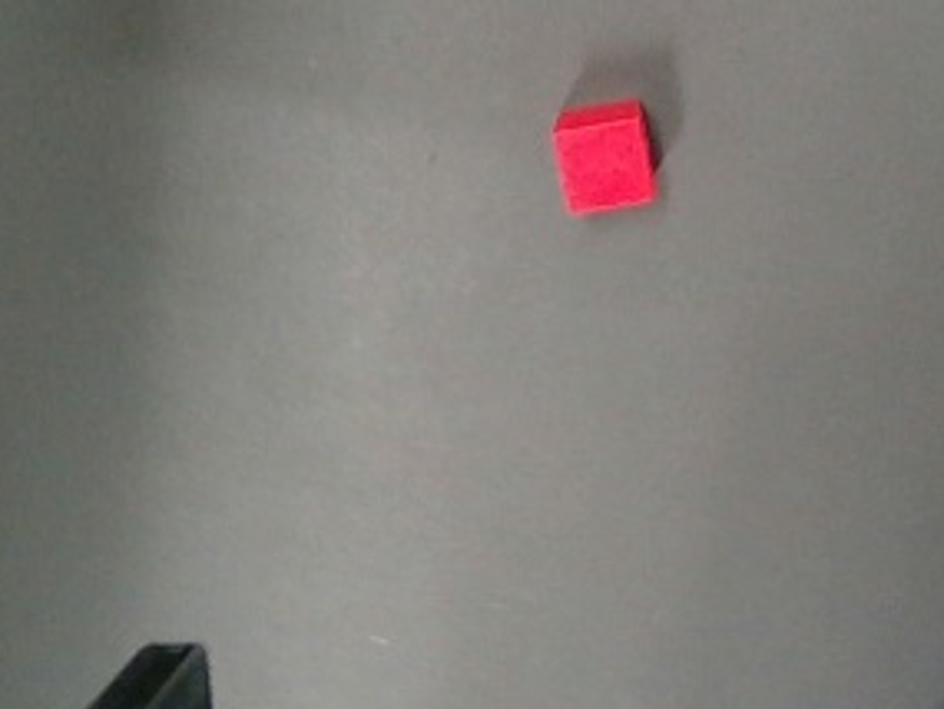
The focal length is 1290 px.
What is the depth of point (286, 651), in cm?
64.2
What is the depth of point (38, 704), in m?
0.654
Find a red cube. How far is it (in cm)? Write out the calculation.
Position in the image: (607, 154)
Endpoints: (594, 107), (615, 208)
Span in the image = sqrt((615 - 594)^2 + (208 - 107)^2) = 103 px
Physical span: about 4.3 cm
Distance from the camera = focal length * physical span / span in the image = 1290 * 4.3 / 103 = 53.9 cm
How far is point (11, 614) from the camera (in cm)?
63.6
